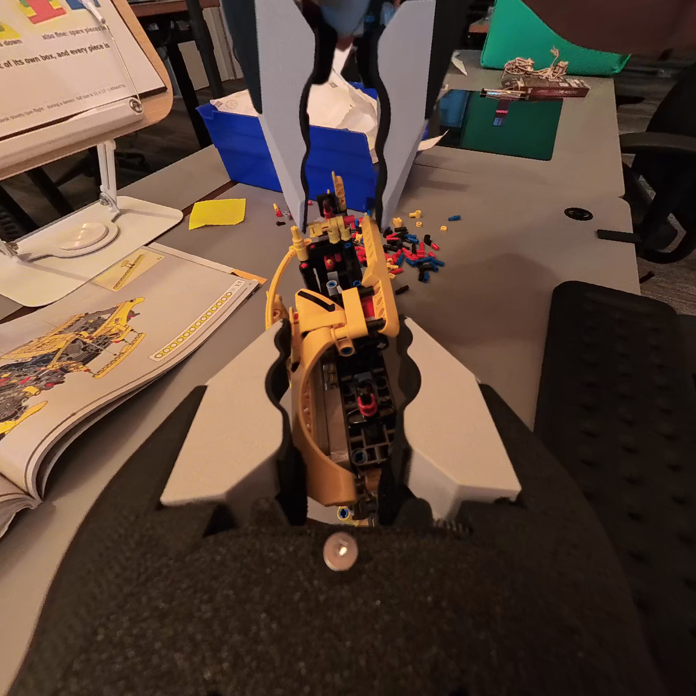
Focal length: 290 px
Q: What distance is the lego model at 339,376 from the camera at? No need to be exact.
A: 14 cm
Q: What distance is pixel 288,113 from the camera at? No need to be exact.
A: 14 cm
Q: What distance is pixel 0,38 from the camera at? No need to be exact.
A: 25 cm
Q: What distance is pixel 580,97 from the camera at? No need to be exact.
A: 75 cm
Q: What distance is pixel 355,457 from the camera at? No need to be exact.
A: 12 cm
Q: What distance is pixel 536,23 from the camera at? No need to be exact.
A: 85 cm
